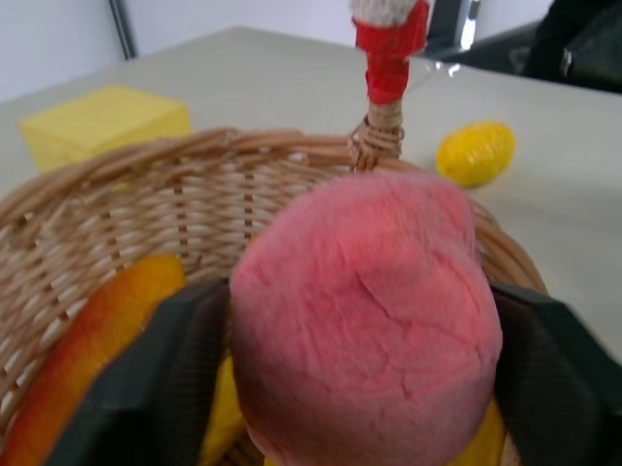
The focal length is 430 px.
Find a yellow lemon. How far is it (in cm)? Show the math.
Position in the image: (474, 152)
Endpoints: (440, 173), (514, 136)
Size in pixels = sqrt((514 - 440)^2 + (173 - 136)^2) = 83 px
Actual size: about 6.7 cm
Depth = focal length * actual size / size in pixels = 430 * 6.7 / 83 = 34.7 cm
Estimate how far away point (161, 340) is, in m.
0.069
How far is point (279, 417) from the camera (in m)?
0.084
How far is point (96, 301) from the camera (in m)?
0.189
